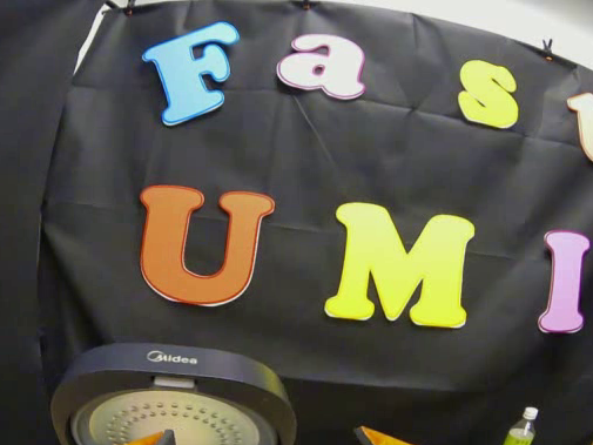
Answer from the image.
What's the depth of the spot at pixel (x=284, y=150) in this frame?
(1) 365.7 centimetres
(2) 178.2 centimetres
(3) 86.8 centimetres
Answer: 3
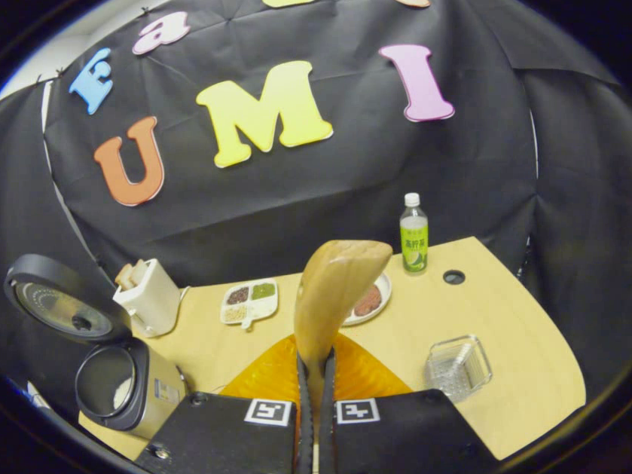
What's the depth of the compartment dish at (x=249, y=301) in this frame?
(1) 126.7 centimetres
(2) 27.4 centimetres
(3) 59.0 centimetres
Answer: 3
